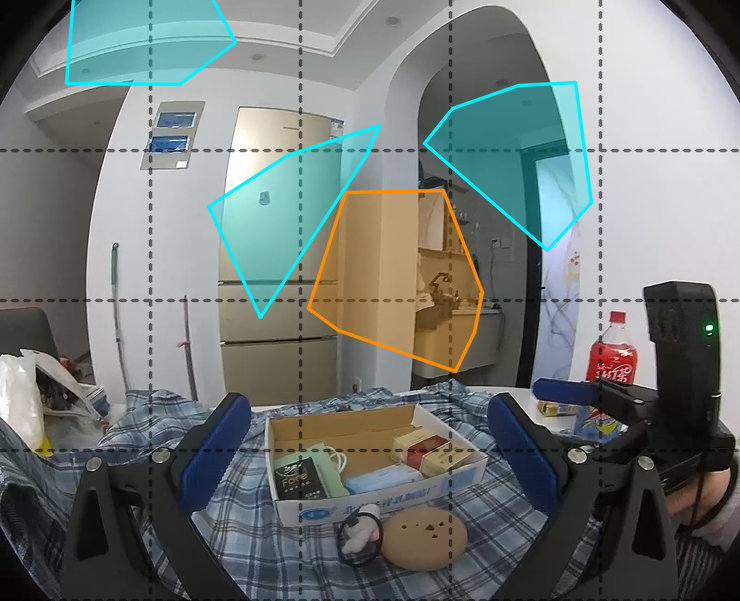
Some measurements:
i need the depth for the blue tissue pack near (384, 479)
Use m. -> 0.266m
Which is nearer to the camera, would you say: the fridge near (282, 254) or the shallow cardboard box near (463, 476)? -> The shallow cardboard box
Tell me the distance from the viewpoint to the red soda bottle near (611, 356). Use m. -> 0.310m
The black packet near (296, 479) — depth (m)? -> 0.247m
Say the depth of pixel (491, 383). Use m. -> 2.223m
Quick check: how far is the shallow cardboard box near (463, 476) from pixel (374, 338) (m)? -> 1.258m
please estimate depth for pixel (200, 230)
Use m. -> 1.376m
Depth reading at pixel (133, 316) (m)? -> 1.221m
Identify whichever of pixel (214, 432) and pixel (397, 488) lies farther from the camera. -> Pixel (397, 488)
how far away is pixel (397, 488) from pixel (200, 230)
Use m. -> 1.643m
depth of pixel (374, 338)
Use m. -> 1.526m
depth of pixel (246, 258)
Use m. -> 1.073m
